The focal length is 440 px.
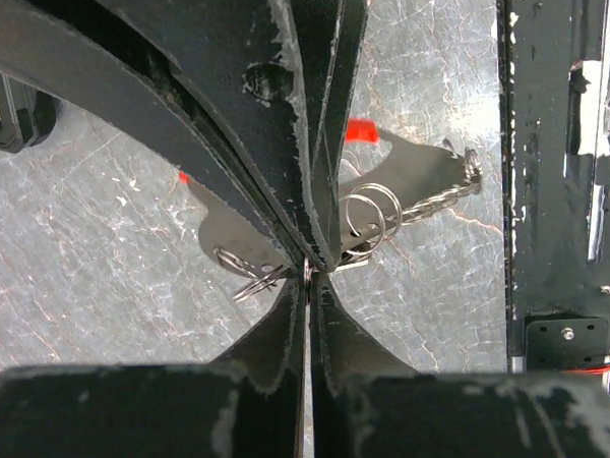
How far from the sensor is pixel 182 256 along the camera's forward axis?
45.5 cm

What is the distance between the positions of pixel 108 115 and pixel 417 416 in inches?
2.83

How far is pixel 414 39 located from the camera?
317mm

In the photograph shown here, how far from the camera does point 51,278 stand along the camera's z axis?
505mm

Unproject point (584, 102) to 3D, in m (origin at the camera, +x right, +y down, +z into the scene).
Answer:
(0.205, -0.093, 0.315)

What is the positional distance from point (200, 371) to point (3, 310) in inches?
25.12

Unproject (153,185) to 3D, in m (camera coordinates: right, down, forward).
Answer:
(-0.144, -0.041, 0.420)

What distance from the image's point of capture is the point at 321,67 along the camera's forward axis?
0.101 m

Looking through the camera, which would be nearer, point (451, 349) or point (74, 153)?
point (74, 153)

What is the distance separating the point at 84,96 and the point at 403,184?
0.324 metres

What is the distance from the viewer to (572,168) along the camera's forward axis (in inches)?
13.32

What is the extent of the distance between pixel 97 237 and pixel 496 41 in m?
0.413

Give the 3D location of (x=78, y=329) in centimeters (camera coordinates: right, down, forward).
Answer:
(-27.6, 12.2, 54.0)

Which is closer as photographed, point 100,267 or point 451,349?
point 451,349

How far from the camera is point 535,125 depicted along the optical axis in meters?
0.330

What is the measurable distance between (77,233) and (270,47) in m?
0.469

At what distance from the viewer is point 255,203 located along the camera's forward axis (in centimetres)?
10.4

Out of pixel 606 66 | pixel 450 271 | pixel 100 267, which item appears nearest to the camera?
pixel 606 66

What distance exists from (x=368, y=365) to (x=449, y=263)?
0.348 metres

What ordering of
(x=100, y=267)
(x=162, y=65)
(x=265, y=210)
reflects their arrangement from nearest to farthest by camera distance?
(x=162, y=65) → (x=265, y=210) → (x=100, y=267)

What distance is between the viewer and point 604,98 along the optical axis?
1.016 ft

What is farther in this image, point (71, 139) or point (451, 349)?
point (451, 349)

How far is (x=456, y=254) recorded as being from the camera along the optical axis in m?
0.396
